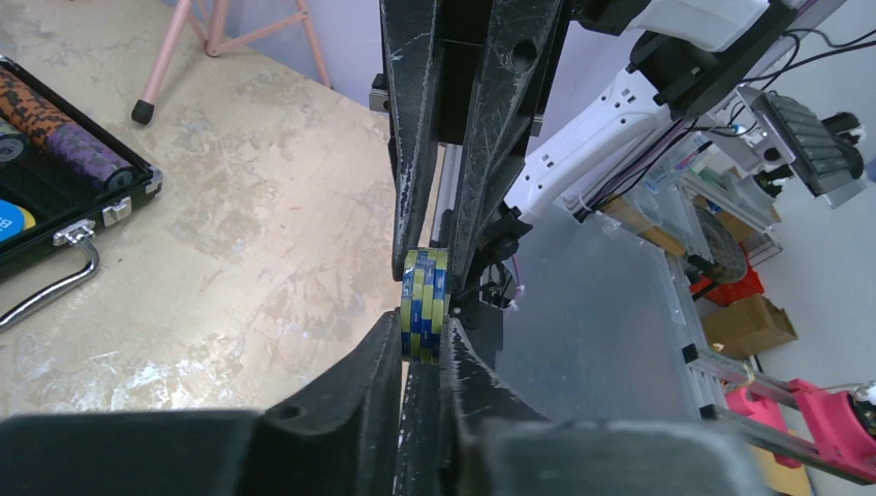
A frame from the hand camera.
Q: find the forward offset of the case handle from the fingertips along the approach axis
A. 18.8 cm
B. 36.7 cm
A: A.
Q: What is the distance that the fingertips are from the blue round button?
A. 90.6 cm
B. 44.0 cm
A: B.
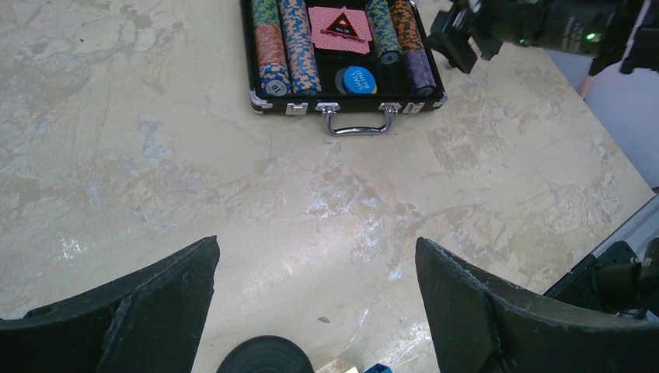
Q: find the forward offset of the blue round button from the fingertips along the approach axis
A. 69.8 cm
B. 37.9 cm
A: B.
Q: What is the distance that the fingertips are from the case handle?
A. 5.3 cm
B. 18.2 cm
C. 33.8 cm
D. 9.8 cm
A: C.
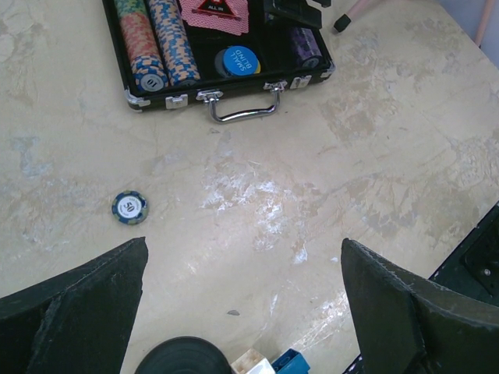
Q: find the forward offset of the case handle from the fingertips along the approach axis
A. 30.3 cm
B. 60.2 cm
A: A.
